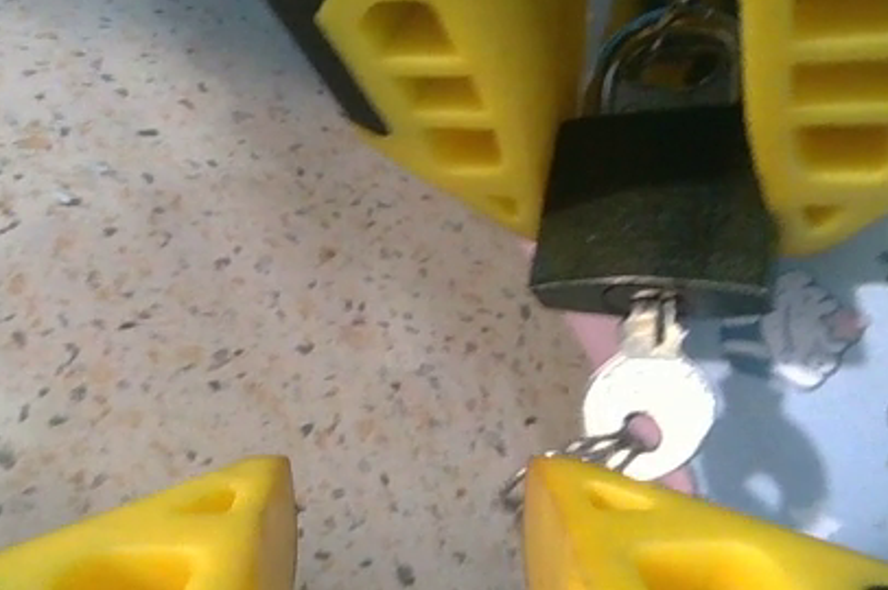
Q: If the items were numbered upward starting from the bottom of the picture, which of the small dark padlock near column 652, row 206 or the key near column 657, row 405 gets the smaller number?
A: the key
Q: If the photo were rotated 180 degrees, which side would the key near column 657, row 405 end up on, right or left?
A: left
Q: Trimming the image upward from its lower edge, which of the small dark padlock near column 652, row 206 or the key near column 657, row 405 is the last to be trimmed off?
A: the small dark padlock
